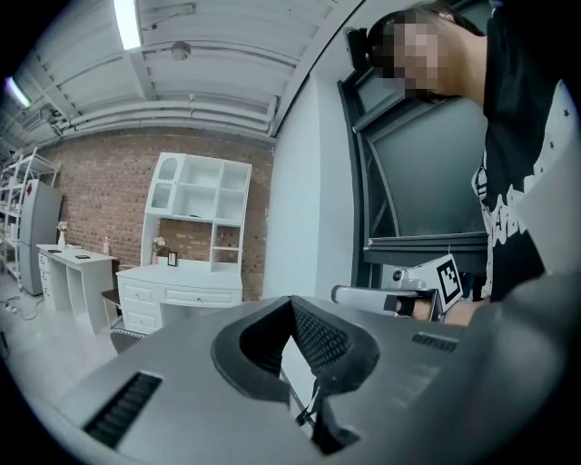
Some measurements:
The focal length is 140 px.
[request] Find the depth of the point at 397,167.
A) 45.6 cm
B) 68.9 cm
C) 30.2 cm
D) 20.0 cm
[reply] B) 68.9 cm
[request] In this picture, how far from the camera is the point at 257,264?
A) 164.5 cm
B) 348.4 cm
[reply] A) 164.5 cm
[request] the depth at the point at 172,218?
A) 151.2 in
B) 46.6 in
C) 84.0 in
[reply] B) 46.6 in
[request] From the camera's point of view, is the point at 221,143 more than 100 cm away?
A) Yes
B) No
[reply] A) Yes
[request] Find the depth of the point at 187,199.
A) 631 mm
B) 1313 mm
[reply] B) 1313 mm
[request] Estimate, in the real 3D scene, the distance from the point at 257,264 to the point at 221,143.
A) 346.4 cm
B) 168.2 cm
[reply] B) 168.2 cm
